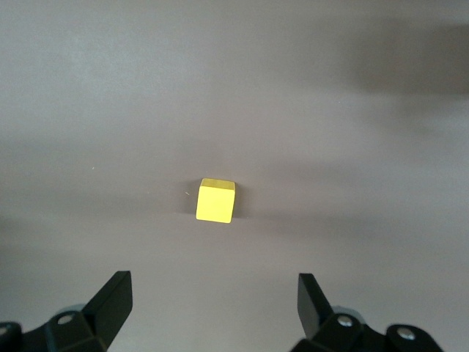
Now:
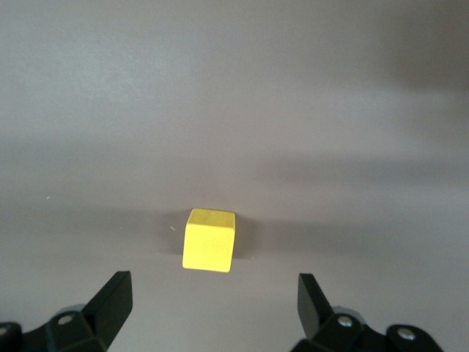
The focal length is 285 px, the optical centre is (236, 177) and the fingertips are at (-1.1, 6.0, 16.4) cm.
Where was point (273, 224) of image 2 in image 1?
[264, 191]
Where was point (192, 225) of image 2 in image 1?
[204, 187]
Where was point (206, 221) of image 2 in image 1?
[214, 185]
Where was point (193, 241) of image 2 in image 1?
[204, 199]
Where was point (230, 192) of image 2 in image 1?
[232, 166]
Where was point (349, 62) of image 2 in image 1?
[322, 70]
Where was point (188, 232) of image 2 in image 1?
[201, 191]
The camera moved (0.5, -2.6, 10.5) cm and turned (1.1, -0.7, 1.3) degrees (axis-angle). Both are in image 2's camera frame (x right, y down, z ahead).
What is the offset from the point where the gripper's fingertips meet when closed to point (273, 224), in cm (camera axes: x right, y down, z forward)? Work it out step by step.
In image 1: (264, 191)
Lens distortion: small
Without the rotation = (264, 191) rotated by (-1.1, 0.7, -1.3) degrees = (268, 196)
Shift in y = 196 − 224 = -28 px
Pixels from centre = 196 − 177 = 19 px
Depth = (focal length × move down − pixels from centre × move ahead) / shift = (285 × (-2.6) − 19 × 10.5) / (-28) = (-741 − 199.5) / (-28) = -940.5 / (-28) = 33.6 cm
Right of the camera = (x − centre x) × depth / focal length = (273 − 236) × 33.6 / 285 = 4.4 cm
Down from the camera = (y − centre y) × depth / focal length = (224 − 177) × 33.6 / 285 = 5.5 cm
From the fingertips = (right, down, depth) − fingertips = (4.4, 5.5, 33.6) − (-1.1, 6.0, 16.4) = (5.5, -0.5, 17.2) cm
Between the fingers? no
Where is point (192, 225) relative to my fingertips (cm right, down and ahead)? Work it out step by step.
In image 1: (204, 187)
Lens distortion: small
Without the rotation = (204, 187) rotated by (-1.1, 0.7, -1.3) degrees = (208, 193)
Shift in y = 193 − 225 = -32 px
Pixels from centre = 193 − 177 = 16 px
Depth = (focal length × move down − pixels from centre × move ahead) / shift = (285 × (-2.6) − 16 × 10.5) / (-32) = (-741 − 168) / (-32) = -909 / (-32) = 28.4 cm
Right of the camera = (x − centre x) × depth / focal length = (192 − 236) × 28.4 / 285 = -4.4 cm
Down from the camera = (y − centre y) × depth / focal length = (225 − 177) × 28.4 / 285 = 4.8 cm
From the fingertips = (right, down, depth) − fingertips = (-4.4, 4.8, 28.4) − (-1.1, 6.0, 16.4) = (-3.3, -1.2, 12.0) cm
Between the fingers? no
